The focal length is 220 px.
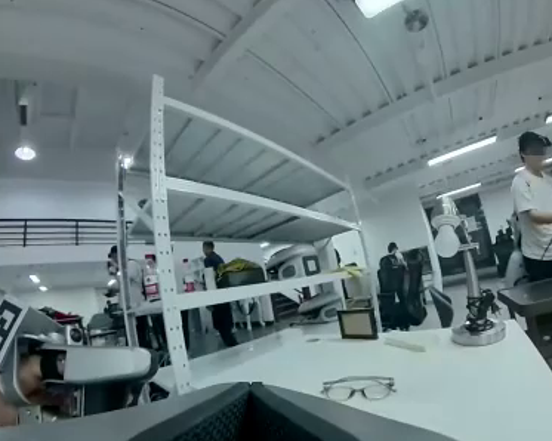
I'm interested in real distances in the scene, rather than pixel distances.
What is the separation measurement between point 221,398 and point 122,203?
1326mm

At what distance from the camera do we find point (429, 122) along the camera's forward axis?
2980mm

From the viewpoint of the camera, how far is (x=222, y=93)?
6.972ft

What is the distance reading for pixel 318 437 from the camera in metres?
0.05

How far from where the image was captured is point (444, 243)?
0.38 metres

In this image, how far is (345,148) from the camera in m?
3.47

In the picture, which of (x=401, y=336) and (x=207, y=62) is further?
(x=207, y=62)

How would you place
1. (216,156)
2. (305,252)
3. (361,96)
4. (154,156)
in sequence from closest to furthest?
1. (154,156)
2. (216,156)
3. (305,252)
4. (361,96)

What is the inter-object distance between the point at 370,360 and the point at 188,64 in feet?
7.67

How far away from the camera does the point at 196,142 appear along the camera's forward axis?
1202 mm

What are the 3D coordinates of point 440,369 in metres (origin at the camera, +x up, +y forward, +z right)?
(-0.289, 0.350, 0.357)

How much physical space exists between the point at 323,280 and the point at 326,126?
7.628ft

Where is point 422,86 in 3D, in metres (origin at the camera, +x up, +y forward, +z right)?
(1.645, 2.344, 1.727)

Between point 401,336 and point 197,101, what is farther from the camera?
point 197,101

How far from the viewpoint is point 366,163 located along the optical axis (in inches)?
158.39

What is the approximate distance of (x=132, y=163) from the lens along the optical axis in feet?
3.82

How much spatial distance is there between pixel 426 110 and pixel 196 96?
2.89 meters

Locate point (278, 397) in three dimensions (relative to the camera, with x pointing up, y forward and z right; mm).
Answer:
(-79, 81, 3)

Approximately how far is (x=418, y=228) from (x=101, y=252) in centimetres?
772.0

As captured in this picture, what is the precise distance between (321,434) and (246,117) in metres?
2.77

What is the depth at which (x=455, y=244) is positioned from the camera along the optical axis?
369mm

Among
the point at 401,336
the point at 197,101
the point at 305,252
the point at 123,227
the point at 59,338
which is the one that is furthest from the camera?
the point at 197,101

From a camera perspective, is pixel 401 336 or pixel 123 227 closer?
pixel 401 336
